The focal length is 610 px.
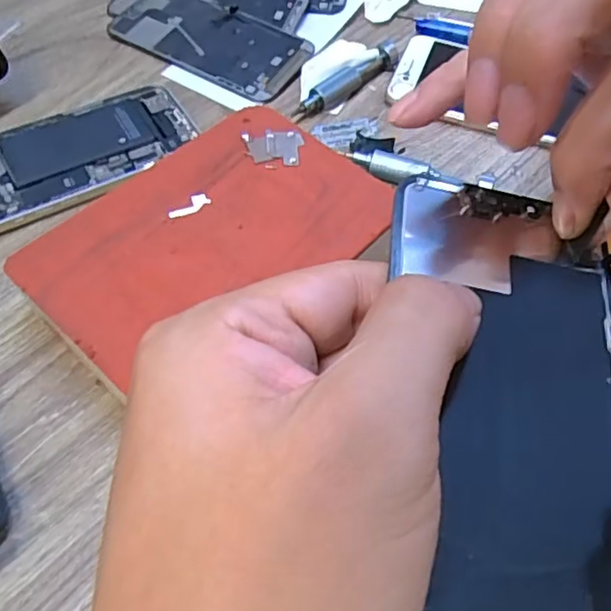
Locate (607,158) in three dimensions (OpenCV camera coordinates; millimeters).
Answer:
(81, -40, 157)

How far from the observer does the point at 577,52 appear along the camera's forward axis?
0.13 metres

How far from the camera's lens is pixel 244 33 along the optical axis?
1.391ft

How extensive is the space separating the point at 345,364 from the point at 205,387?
0.03 metres

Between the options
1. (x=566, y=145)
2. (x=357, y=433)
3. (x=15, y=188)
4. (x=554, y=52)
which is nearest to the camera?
(x=357, y=433)

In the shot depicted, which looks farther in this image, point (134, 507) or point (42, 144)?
point (42, 144)

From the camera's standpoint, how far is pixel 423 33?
435 mm

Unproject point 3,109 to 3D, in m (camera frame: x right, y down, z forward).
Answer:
(-0.193, -0.126, 0.392)

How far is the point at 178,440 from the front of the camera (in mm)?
122

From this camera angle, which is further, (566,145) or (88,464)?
(88,464)

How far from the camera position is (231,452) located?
0.12 m

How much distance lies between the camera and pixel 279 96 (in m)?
0.40

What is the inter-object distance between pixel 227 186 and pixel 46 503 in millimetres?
164

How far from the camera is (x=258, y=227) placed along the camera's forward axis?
0.967 ft

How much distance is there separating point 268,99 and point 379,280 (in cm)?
27.0

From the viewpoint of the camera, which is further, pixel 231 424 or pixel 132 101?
pixel 132 101

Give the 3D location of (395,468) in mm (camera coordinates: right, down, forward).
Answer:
(16, 29, 109)

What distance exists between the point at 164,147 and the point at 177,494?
293 millimetres

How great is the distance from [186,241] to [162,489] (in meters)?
0.18

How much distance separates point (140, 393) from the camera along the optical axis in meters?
0.13

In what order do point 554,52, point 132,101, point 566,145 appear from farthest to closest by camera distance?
point 132,101, point 566,145, point 554,52

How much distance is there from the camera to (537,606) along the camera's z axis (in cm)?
13.6

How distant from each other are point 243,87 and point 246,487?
13.46 inches
